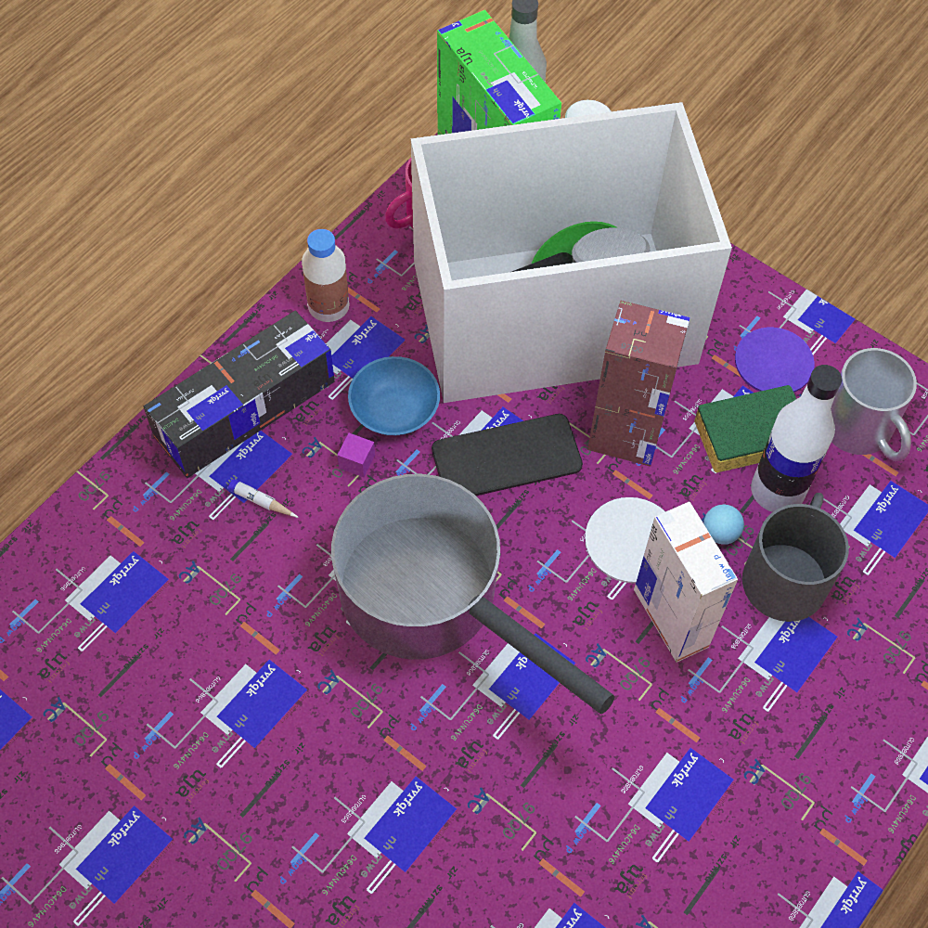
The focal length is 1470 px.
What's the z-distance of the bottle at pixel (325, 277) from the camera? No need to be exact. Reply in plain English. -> Judging by eye, the bottle at pixel (325, 277) is 1.6 m from the camera.
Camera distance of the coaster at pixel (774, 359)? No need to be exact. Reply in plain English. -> Judging by eye, the coaster at pixel (774, 359) is 1.7 m from the camera.
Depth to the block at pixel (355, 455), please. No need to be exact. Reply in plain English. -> The distance between the lens and the block at pixel (355, 455) is 1.6 m.
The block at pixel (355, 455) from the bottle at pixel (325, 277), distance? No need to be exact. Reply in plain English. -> The bottle at pixel (325, 277) lies at a distance from the block at pixel (355, 455) of about 0.2 m.
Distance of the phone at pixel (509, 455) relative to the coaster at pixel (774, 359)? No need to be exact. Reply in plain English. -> A straight line from the coaster at pixel (774, 359) to the phone at pixel (509, 455) would be 0.3 m long.
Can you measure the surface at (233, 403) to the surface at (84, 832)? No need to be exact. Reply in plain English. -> The vector from the surface at (233, 403) to the surface at (84, 832) has a length of 0.5 m.
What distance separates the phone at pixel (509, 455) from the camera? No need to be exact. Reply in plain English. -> The z-distance from the camera to the phone at pixel (509, 455) is 1.6 m.
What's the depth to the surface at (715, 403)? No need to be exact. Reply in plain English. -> The depth of the surface at (715, 403) is 1.6 m.
